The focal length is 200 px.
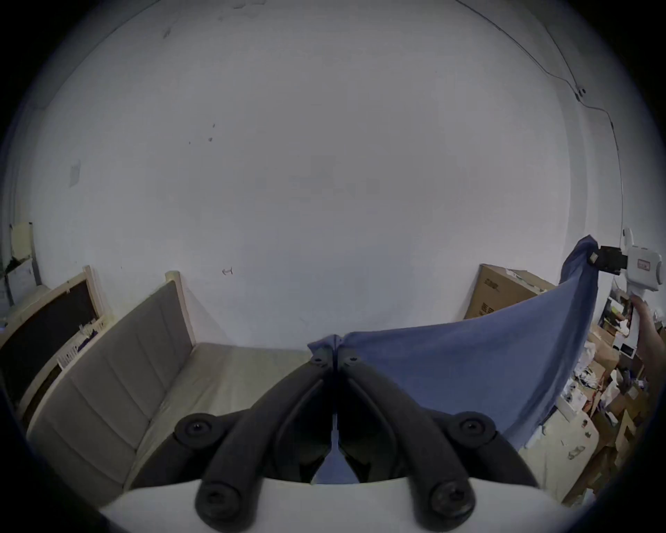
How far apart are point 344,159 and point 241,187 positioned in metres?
0.410

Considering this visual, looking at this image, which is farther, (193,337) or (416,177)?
(193,337)

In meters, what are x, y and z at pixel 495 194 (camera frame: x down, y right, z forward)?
(-0.388, 0.859, 0.764)

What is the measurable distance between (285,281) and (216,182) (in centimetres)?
50.1

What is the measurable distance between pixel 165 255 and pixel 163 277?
0.395ft

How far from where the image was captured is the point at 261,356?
836 millimetres

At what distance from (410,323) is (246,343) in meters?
0.843

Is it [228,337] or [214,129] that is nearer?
[214,129]

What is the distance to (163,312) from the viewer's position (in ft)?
1.945

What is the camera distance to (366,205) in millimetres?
741

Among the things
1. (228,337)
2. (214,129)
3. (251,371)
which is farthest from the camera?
(228,337)

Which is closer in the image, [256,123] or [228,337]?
[256,123]

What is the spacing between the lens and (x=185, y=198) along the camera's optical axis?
647 millimetres

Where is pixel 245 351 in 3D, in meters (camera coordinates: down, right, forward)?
(0.411, -0.429, 0.847)

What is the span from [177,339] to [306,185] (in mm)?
872

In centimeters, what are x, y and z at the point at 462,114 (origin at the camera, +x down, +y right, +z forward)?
(-73.7, 62.4, 62.2)

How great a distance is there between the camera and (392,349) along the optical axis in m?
0.158

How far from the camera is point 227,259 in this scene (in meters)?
0.750

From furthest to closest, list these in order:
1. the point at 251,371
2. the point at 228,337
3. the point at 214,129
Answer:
the point at 228,337, the point at 251,371, the point at 214,129

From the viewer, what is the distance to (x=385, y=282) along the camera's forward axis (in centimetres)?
85.2

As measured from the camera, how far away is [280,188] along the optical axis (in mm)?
690

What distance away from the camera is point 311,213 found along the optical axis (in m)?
0.732

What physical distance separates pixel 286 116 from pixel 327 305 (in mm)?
804
